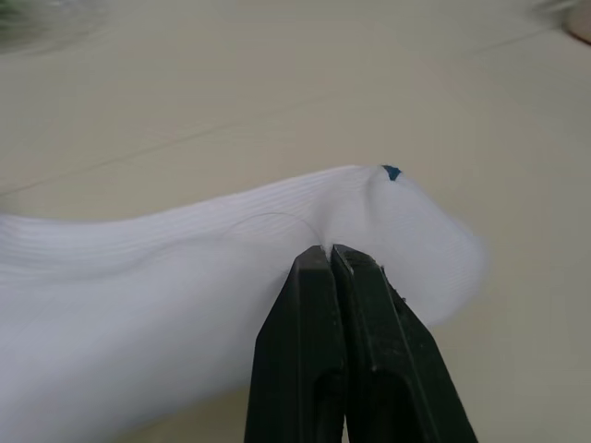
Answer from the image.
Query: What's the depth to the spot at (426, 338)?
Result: 6.3 cm
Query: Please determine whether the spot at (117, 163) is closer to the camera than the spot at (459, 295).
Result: no
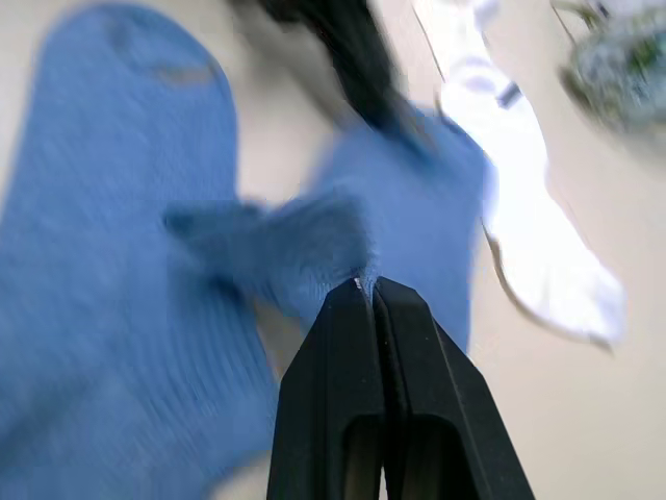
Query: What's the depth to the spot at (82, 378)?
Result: 11.6 cm
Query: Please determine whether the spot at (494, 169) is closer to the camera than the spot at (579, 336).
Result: no
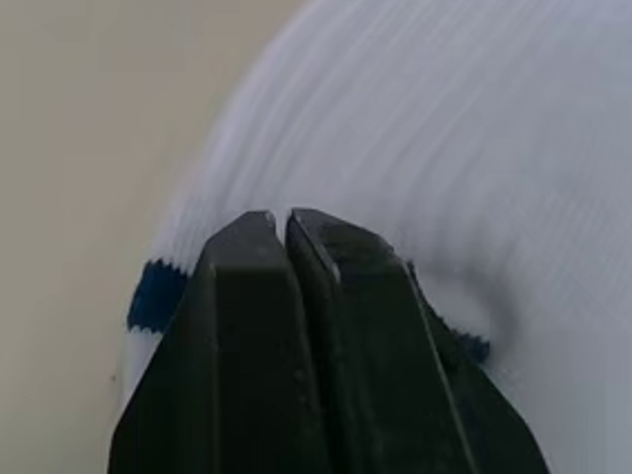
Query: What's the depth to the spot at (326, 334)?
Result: 7.0 cm
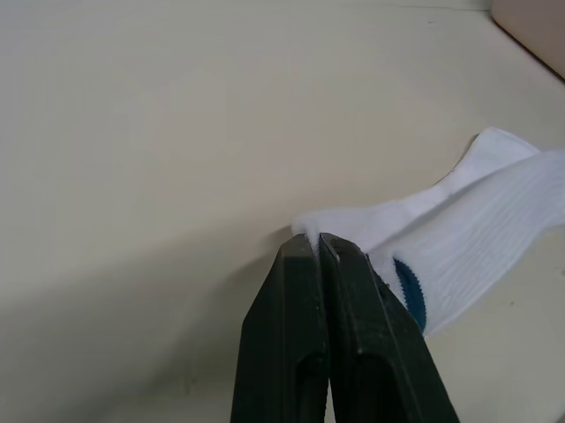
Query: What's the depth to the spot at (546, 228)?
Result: 16.2 cm
